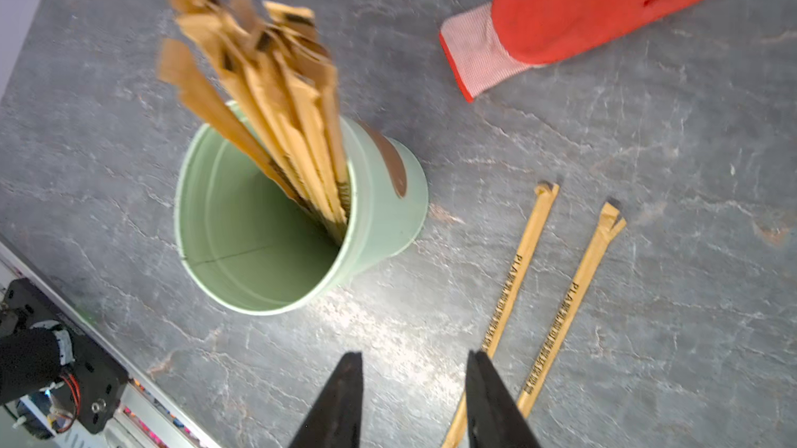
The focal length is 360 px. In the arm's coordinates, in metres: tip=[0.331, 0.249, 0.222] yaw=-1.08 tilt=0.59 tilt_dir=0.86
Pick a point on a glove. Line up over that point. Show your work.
Glove: pixel (572, 0)
Going straight down, the gripper lands at: (471, 258)
Error right in the picture ≈ 0.082 m
Error up in the picture ≈ 0.193 m
Picture right, in the arm's axes = (cos(yaw), sin(yaw)) = (cos(-1.08), sin(-1.08)) = (0.471, -0.882)
Picture up, in the arm's axes = (-sin(yaw), cos(yaw)) = (0.882, 0.471)
Move = error right · picture right + error up · picture up = 0.082 · (0.471, -0.882) + 0.193 · (0.882, 0.471) = (0.209, 0.019) m
Target = tip + move = (0.331, 0.249) + (0.209, 0.019) = (0.540, 0.268) m
Distance to move = √(0.209² + 0.019²) = 0.210 m
Lined up already (within 0.02 m)? 0.210 ≥ 0.02, so no
